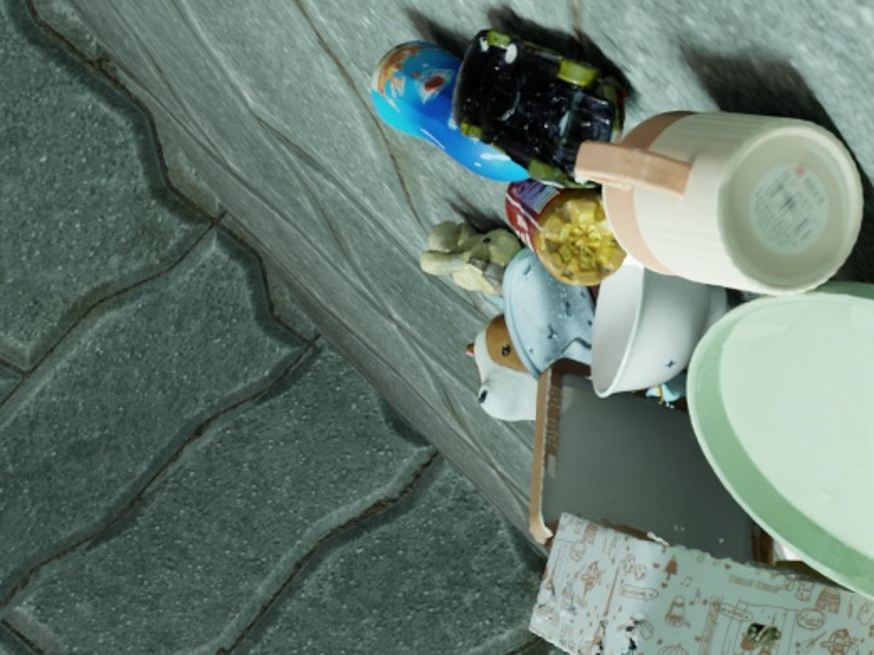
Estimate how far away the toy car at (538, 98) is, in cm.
89.0
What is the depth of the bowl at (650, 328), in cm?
95.8
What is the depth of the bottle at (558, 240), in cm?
100.1
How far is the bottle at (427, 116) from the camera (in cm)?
100.2
